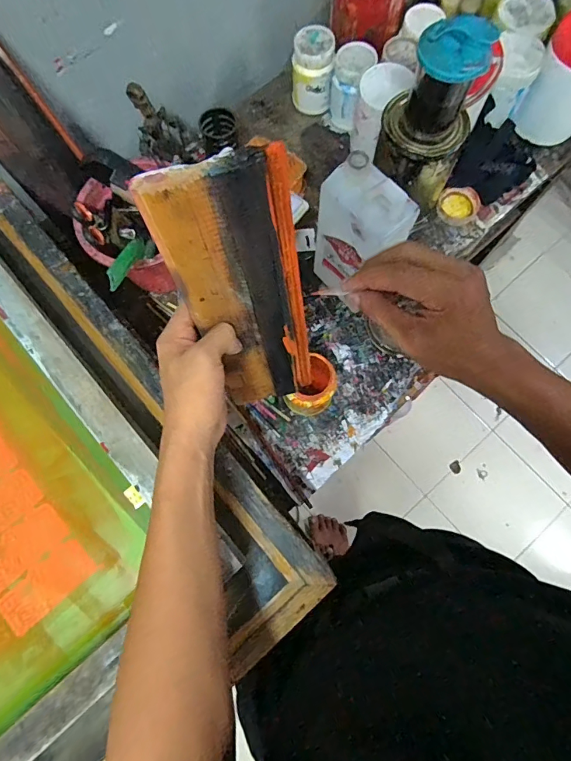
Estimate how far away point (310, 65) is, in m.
0.638
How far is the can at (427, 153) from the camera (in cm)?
59.0
